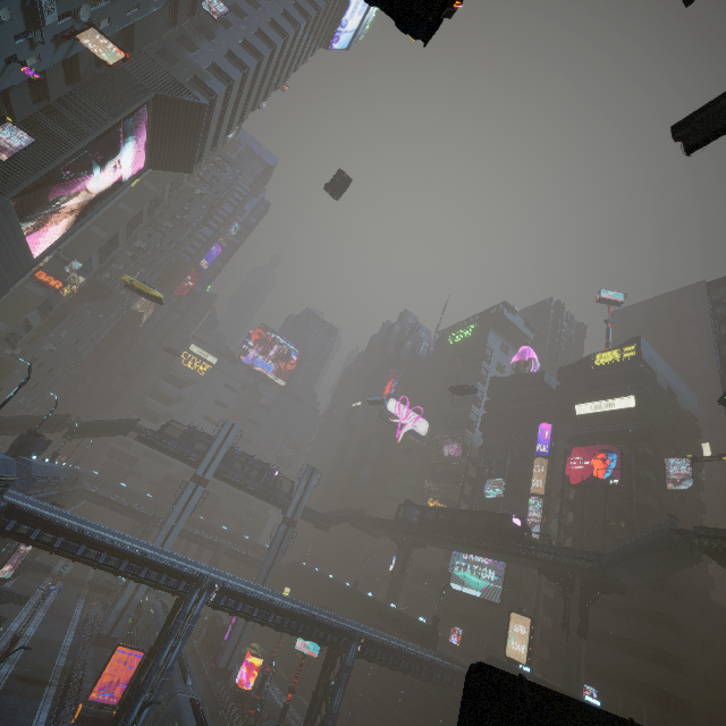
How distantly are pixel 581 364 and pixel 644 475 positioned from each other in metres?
19.2

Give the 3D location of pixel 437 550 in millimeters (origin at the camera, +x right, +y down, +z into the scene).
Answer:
(13254, 33488, 64750)

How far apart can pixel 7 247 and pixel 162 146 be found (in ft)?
56.2

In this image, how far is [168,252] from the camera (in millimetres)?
75625

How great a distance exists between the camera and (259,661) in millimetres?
55844

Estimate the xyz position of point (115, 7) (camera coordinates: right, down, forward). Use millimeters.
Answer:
(-16195, -23237, 23719)

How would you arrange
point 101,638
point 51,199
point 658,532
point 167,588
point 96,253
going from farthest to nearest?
point 96,253, point 101,638, point 51,199, point 658,532, point 167,588

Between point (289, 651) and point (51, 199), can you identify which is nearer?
point (51, 199)

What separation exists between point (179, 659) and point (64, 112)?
4294 cm

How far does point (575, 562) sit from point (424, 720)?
21341 mm

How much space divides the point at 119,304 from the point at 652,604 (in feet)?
290

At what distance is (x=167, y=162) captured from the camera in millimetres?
37875

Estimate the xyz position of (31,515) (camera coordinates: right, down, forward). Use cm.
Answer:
(-1987, 914, 2173)

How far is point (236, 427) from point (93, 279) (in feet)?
140

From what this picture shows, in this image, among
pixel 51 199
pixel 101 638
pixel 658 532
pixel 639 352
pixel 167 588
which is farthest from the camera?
pixel 639 352

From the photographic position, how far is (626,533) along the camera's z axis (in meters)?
40.4

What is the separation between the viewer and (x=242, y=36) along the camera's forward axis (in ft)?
122

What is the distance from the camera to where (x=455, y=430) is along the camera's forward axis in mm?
79938

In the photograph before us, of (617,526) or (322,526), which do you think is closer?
(617,526)

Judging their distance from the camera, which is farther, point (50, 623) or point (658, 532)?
point (50, 623)

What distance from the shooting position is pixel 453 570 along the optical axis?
54.2 meters

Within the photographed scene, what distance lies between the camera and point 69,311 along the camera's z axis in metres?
67.6

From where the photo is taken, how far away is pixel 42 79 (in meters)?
24.6
